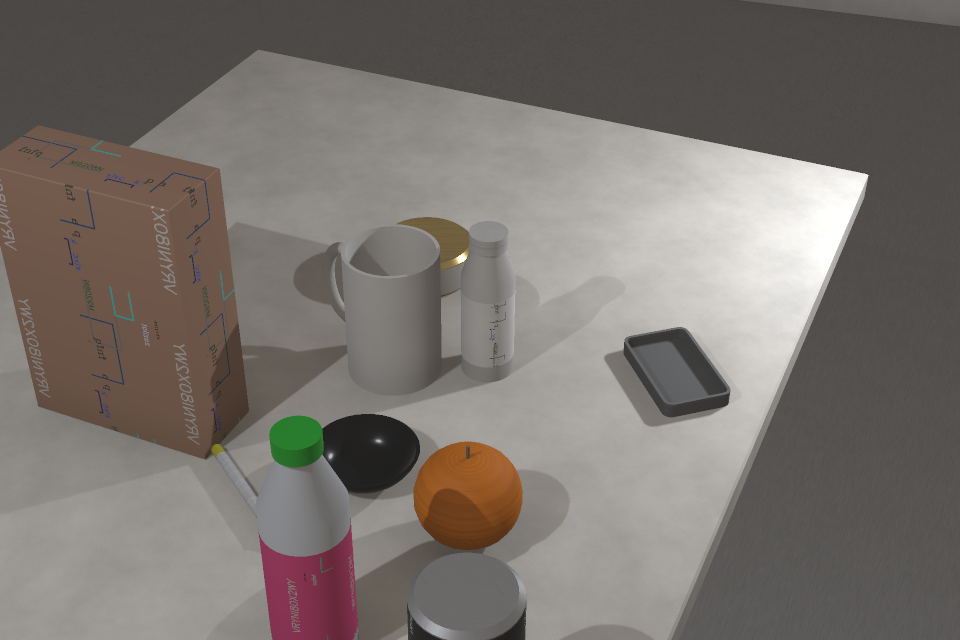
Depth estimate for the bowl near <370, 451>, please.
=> Around 1.033 m
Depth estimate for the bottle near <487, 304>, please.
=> Around 1.062 m
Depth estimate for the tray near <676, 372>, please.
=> Around 1.113 m
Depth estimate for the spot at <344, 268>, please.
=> Around 1.048 m
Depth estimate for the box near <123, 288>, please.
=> Around 0.962 m
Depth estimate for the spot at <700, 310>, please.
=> Around 1.188 m
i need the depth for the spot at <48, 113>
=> Around 3.123 m
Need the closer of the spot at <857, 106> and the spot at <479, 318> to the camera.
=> The spot at <479, 318>
